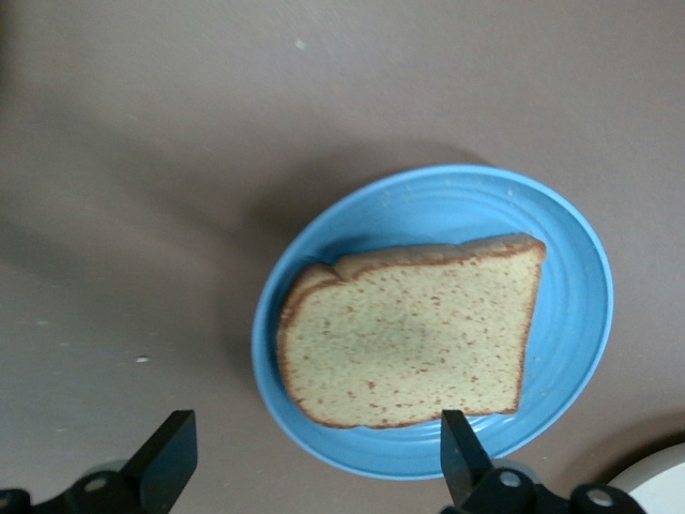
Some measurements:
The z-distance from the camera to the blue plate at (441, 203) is 21 centimeters.
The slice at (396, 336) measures 14 centimeters across.
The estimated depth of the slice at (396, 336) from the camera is 22 centimeters.
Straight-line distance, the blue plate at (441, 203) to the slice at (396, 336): 7 centimeters.
